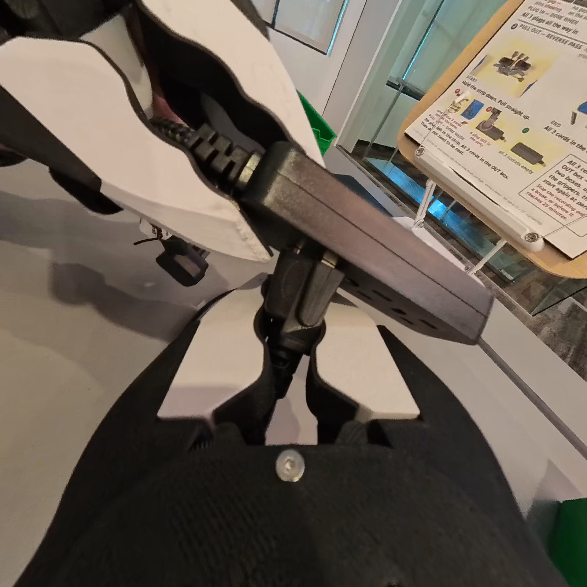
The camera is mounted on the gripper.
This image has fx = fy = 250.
Q1. Point [79, 167] or point [434, 71], farther from camera?
A1. Point [434, 71].

Q2. Which is the closer of the two, the black plug seen at [298, 298] or point [552, 257]?
A2. The black plug seen at [298, 298].

Q3. Work out how far the black rectangular power strip seen at [365, 235] is from the camera's viewpoint. Roughly is fine.
A3. 3 in.

Q4. Tell me the distance from the viewpoint to point [299, 198]. Roughly is fine.
A4. 3 in.

Q5. How far from the camera would you say point [344, 9] is? Roughly is fine.
A5. 97 in.

Q6. Give the 3D distance separating point [299, 198] and the black rectangular power strip seen at [365, 235]. Roughly is fine.
A6. 1 in.

